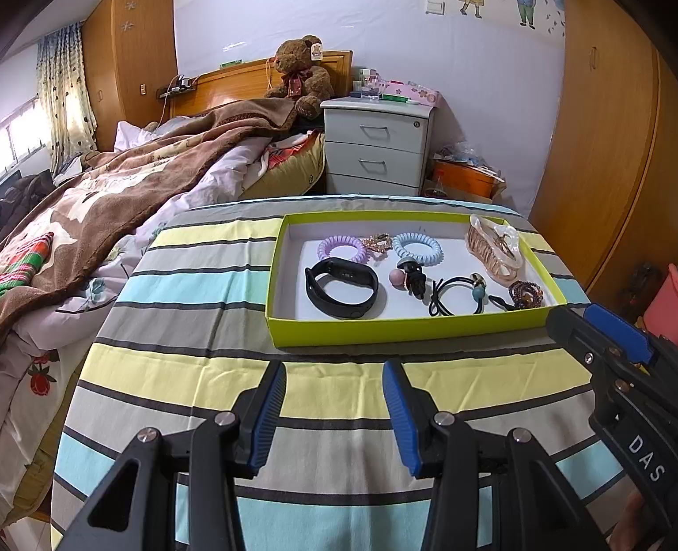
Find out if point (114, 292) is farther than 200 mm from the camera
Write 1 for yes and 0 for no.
1

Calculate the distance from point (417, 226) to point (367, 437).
I'd say 238 mm.

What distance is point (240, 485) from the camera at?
That's 122 mm.

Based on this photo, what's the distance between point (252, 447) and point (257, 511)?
104 mm or so.

